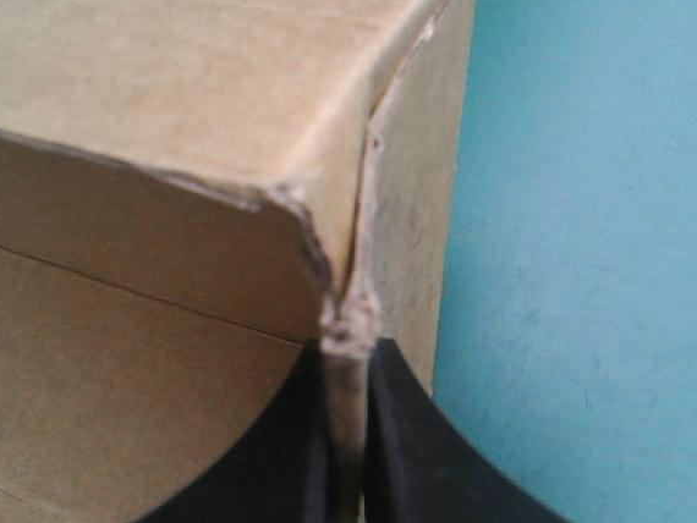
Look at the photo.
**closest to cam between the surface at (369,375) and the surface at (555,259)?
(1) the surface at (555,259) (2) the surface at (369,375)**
2

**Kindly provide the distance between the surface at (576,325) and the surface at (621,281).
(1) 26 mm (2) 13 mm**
1

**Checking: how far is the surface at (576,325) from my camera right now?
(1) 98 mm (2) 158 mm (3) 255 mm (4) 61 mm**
3

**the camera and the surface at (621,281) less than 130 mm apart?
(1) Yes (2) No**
2

